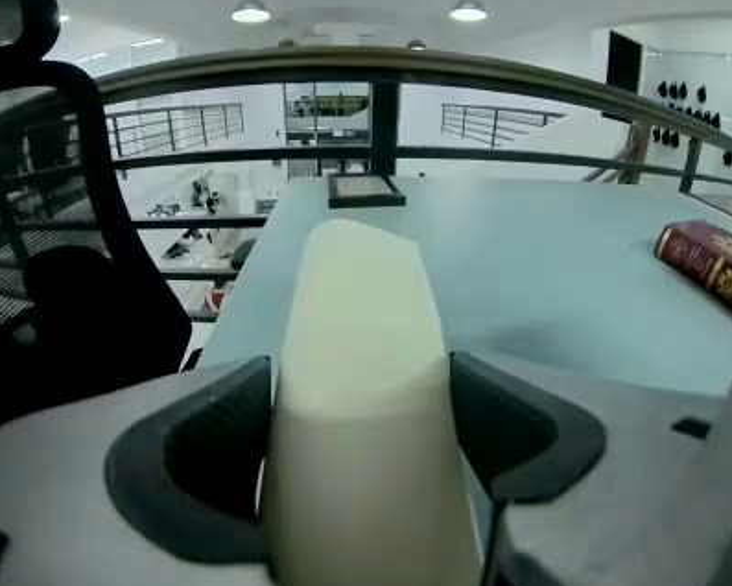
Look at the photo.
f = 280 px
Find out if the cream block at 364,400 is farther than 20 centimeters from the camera Nope
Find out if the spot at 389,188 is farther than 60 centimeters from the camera Nope
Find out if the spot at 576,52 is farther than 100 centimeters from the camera Yep
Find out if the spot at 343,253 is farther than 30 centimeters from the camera Nope
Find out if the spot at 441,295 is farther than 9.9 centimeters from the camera Yep
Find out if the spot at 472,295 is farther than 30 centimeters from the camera Nope
